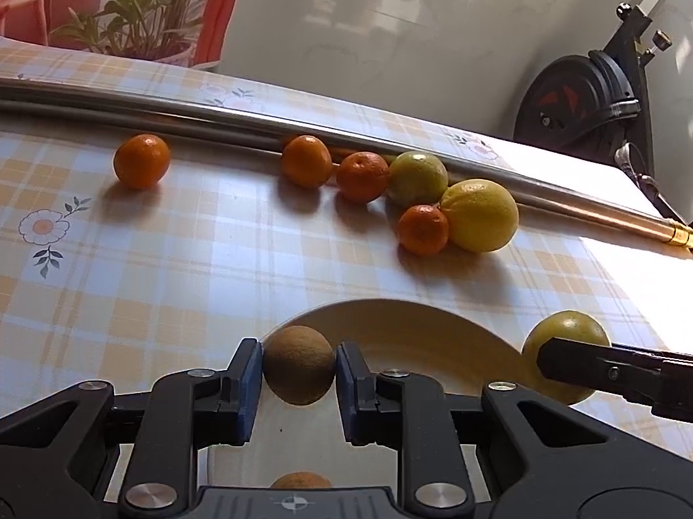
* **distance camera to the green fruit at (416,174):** 35.9 cm
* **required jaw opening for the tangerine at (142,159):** 3.9 cm
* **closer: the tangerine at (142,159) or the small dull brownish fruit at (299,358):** The small dull brownish fruit
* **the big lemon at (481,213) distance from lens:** 33.3 cm
